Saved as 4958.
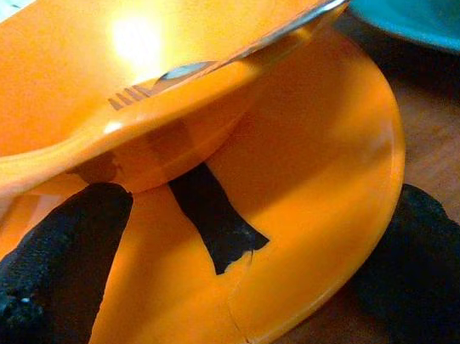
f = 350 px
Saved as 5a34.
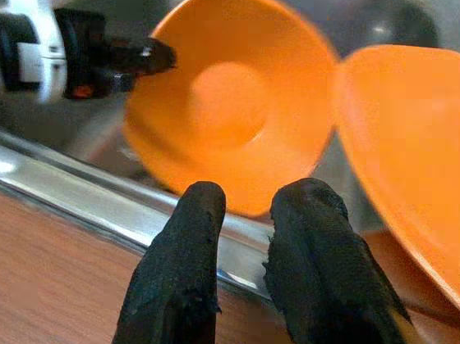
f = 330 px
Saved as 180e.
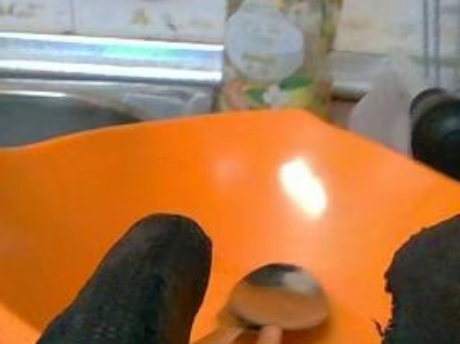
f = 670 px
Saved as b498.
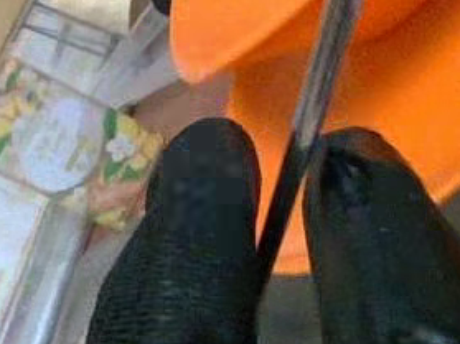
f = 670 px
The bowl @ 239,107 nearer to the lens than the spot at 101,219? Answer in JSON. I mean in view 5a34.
{"estimate": false}

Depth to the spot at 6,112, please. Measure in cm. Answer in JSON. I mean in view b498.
{"estimate_cm": 42}

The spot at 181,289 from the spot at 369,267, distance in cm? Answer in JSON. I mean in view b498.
{"estimate_cm": 2}

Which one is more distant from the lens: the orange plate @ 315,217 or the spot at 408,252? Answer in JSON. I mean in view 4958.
{"estimate": "orange plate @ 315,217"}

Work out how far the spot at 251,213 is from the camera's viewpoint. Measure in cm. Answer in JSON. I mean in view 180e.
{"estimate_cm": 30}

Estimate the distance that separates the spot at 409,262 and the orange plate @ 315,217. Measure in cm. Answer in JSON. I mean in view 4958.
{"estimate_cm": 3}

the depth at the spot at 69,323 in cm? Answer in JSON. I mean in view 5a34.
{"estimate_cm": 12}

